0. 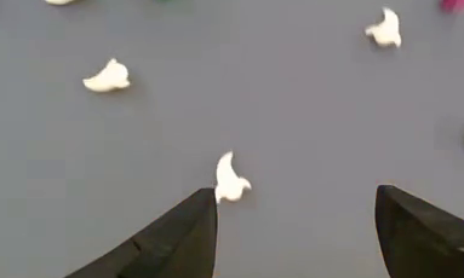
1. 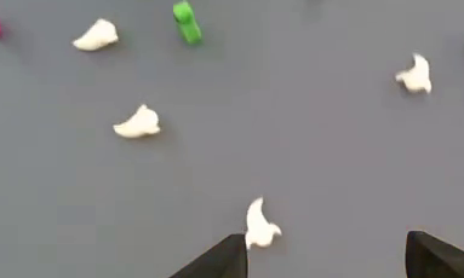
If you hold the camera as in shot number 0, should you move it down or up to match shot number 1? up
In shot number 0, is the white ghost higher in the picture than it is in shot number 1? yes
